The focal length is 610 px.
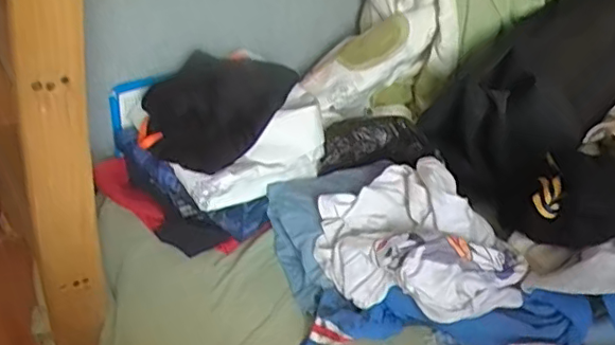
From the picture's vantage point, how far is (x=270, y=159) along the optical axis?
846 mm

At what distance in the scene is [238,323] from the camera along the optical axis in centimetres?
75.2

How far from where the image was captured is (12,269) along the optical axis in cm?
133.7

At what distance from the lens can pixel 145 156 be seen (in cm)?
84.4

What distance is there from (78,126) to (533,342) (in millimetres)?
540

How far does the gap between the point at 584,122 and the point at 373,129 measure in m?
0.388

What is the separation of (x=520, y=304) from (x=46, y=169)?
1.832 ft

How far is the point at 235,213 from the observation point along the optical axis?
0.830 m

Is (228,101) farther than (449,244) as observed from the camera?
Yes

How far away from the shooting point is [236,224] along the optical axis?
831 millimetres

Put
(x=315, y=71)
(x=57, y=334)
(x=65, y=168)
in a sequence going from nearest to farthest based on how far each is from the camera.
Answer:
(x=65, y=168), (x=57, y=334), (x=315, y=71)

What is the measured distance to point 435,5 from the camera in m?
0.966

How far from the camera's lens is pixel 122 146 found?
903 millimetres

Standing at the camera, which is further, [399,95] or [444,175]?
[399,95]

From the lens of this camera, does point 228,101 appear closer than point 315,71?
Yes

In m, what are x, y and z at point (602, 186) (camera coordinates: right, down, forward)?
(0.354, 0.017, 0.731)

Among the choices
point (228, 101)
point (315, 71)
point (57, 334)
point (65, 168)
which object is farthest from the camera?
point (315, 71)

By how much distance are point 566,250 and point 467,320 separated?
162 millimetres

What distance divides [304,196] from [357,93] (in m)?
0.233

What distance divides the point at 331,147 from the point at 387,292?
0.244m

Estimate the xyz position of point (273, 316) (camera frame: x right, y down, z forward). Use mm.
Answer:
(-43, 179, 754)

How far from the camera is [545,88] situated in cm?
94.8

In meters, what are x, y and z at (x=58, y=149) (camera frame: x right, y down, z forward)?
(-0.254, -0.023, 0.624)
